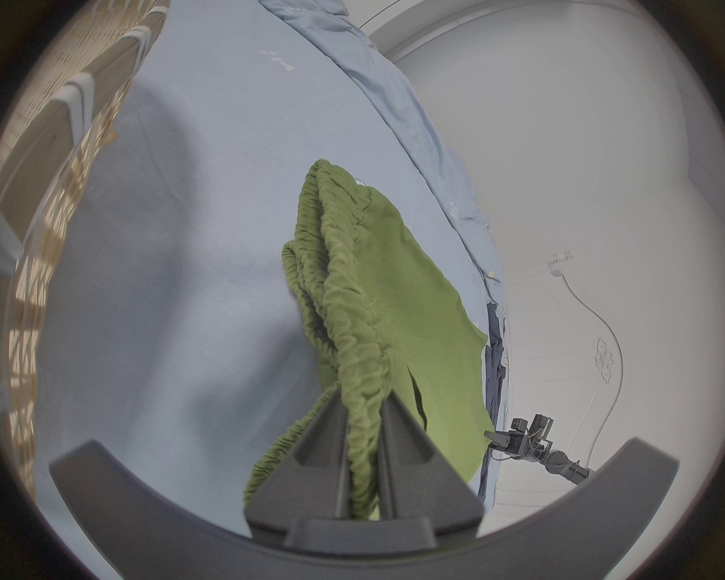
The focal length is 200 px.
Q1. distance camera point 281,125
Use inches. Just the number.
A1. 5.1

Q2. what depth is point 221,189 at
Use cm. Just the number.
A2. 9.0

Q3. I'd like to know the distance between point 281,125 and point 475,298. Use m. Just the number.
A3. 0.583

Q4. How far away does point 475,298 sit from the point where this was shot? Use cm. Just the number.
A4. 52.0

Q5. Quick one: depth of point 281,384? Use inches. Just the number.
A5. 3.8

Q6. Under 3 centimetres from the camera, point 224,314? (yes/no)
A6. no

